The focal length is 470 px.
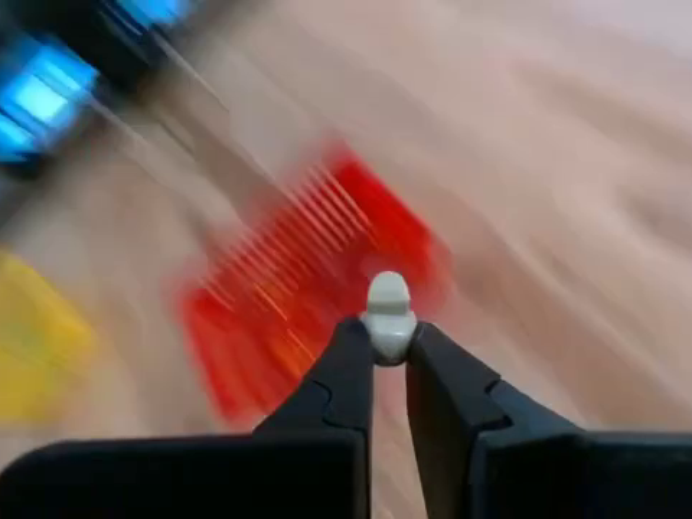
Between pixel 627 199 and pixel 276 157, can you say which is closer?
pixel 627 199

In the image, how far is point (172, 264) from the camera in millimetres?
417

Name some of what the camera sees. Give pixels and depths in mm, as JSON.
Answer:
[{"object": "red basket", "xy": [303, 281], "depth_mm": 328}, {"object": "pale whitish trinket", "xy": [388, 316], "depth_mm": 103}]

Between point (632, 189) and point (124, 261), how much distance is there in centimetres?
42.4

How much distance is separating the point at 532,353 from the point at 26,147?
0.624 meters

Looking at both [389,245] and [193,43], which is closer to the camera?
[389,245]

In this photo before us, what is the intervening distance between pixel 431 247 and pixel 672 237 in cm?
12.5

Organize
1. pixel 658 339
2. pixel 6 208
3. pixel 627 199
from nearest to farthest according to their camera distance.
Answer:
pixel 658 339 < pixel 627 199 < pixel 6 208

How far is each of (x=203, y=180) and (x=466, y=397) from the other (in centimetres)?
42.4

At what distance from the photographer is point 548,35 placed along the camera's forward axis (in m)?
0.336

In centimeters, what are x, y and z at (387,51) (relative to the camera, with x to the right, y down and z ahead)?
(3.7, -18.4, 41.0)

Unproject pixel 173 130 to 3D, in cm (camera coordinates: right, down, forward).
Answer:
(-19.0, -14.3, 51.5)

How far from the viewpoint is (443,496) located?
0.236ft

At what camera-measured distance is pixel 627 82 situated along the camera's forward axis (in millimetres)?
291

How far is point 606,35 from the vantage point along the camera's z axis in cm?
31.3

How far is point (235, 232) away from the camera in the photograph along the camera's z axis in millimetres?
396

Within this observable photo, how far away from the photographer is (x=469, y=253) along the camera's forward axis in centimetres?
29.0

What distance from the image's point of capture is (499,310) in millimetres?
265
